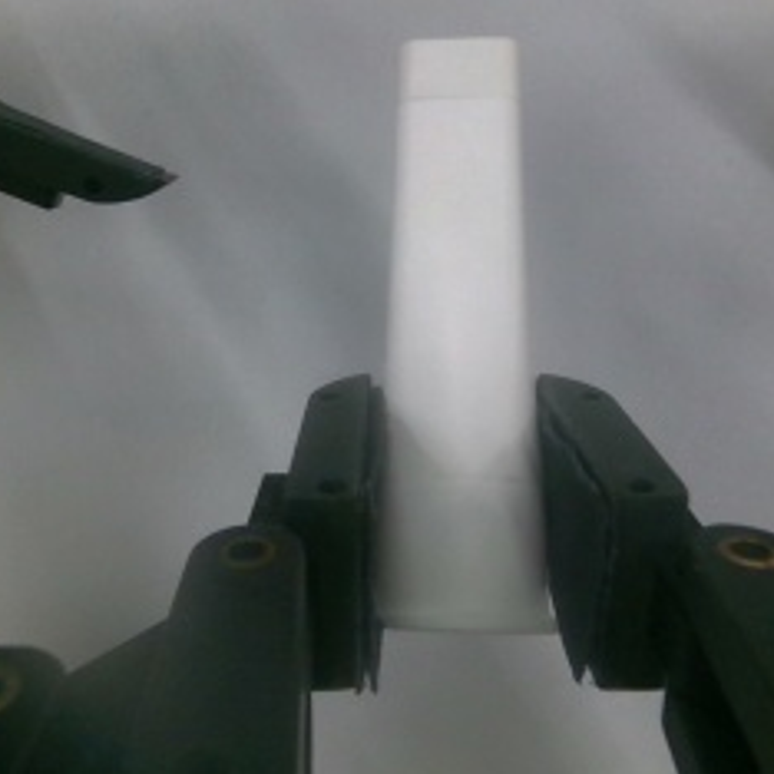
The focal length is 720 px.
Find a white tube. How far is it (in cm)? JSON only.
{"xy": [461, 557], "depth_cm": 7.9}
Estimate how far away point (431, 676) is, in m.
0.157
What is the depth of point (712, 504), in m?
0.161
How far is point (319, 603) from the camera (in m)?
0.073
